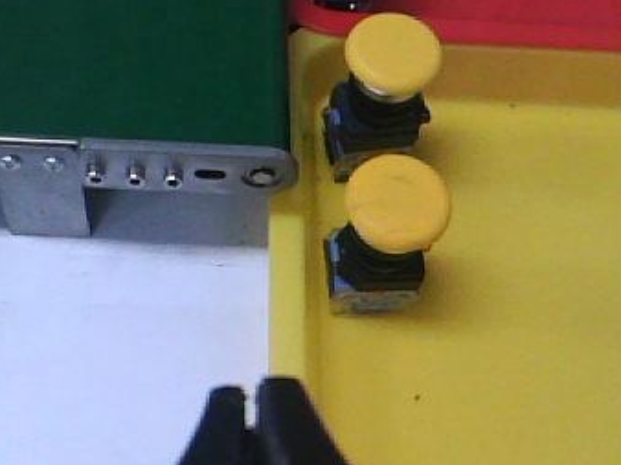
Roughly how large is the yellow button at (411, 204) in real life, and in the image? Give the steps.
True size ≈ 3.6 cm
Endpoints: (346, 204), (449, 204)
Size in pixels = 449 - 346 = 103 px
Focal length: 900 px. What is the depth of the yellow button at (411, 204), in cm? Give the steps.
Distance = focal length * true size / size in pixels = 900 * 3.6 / 103 = 31.5 cm
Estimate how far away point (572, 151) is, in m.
0.423
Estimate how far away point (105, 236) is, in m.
0.388
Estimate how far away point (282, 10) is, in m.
0.368
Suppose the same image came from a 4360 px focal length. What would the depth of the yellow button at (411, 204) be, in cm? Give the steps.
Distance = focal length * true size / size in pixels = 4360 * 3.6 / 103 = 152.4 cm
